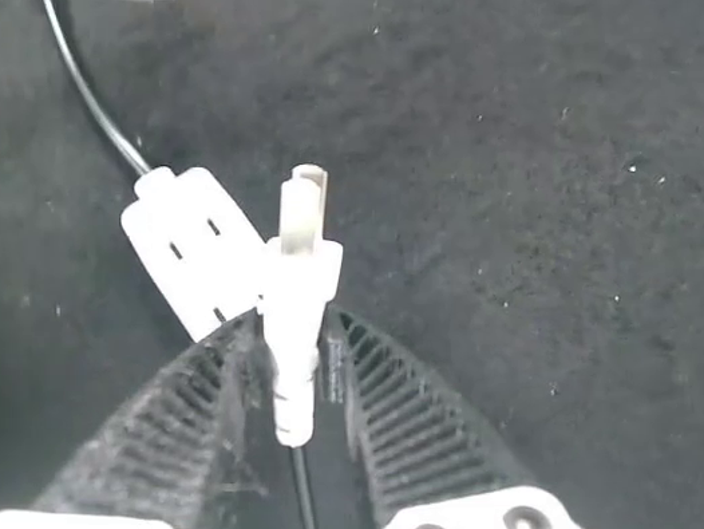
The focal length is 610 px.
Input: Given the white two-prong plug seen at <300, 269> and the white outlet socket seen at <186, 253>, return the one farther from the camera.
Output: The white outlet socket.
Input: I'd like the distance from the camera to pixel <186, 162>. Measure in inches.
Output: Approx. 7.3 in.
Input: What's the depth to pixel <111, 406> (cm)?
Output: Approx. 17.4 cm.
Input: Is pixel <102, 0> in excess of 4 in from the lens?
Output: Yes.
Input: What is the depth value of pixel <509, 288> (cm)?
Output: Approx. 19.5 cm.
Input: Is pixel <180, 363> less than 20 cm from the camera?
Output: Yes.
